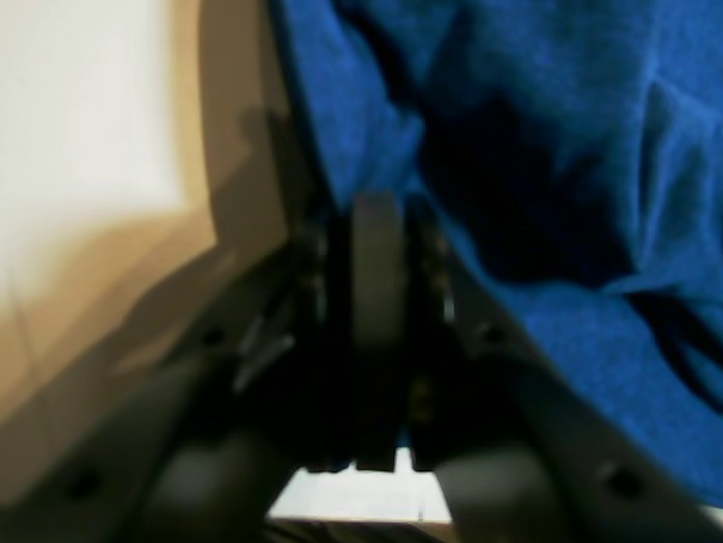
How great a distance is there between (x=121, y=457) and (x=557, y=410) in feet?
0.154

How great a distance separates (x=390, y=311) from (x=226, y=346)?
0.025 m

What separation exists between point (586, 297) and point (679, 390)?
4.1 centimetres

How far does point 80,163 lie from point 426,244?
0.217 ft

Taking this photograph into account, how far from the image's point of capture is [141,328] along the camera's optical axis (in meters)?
0.122

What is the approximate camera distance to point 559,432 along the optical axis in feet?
0.226

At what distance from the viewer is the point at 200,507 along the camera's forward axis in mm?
74

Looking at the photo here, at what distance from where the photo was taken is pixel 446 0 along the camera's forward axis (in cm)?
12.9

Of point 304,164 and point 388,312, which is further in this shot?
point 304,164

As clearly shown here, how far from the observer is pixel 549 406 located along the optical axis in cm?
7.3

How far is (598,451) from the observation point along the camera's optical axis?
6.6 centimetres

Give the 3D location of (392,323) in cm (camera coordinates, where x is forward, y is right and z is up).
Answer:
(9.7, 0.5, -0.8)

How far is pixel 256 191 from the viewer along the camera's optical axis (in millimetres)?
133

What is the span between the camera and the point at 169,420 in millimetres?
72

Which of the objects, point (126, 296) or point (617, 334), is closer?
point (126, 296)

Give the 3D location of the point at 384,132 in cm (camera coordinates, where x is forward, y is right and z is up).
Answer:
(13.3, 0.5, 2.8)

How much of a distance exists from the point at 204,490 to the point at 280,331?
2.3cm

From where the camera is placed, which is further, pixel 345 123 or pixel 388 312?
pixel 345 123

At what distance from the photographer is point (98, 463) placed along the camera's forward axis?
6.6cm

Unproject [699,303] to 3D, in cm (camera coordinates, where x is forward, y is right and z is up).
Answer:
(16.2, 8.4, -0.8)

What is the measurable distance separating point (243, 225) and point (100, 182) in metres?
0.028
